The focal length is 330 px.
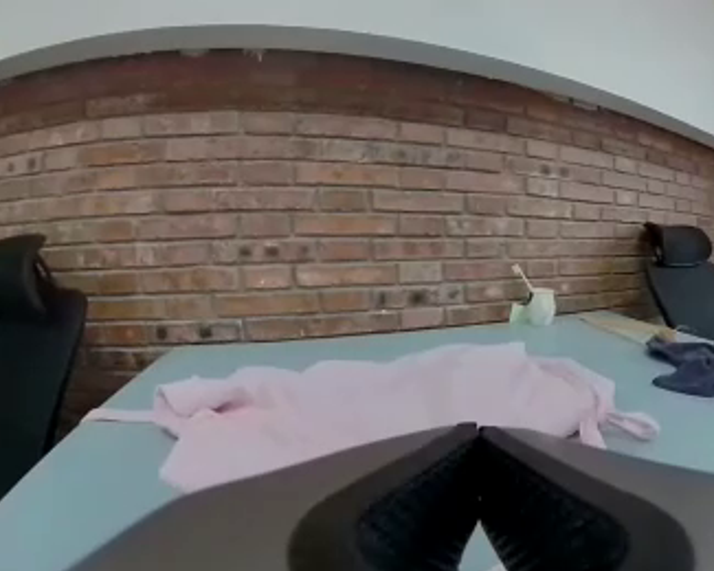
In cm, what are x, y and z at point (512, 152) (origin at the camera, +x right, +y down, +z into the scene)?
(40.7, -36.9, 78.8)

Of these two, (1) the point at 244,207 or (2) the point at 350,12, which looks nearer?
(2) the point at 350,12

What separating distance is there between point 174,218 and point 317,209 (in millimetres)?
327

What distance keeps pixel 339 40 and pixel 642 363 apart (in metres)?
0.91

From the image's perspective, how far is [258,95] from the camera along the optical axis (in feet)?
2.41

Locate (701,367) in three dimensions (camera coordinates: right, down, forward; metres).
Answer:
(0.512, 0.143, 0.322)

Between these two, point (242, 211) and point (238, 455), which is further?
point (242, 211)

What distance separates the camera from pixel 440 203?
793 millimetres

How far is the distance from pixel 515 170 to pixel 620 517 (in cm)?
91.7

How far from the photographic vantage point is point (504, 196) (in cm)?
80.2

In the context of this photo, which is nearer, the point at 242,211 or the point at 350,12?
the point at 350,12

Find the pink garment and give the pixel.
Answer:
(367, 402)

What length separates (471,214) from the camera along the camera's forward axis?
0.80 meters

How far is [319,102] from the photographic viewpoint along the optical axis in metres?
0.74

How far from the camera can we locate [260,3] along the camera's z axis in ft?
1.88

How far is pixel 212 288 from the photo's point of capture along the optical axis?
780mm

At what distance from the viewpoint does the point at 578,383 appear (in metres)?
0.33

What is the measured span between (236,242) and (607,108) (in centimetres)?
116.6
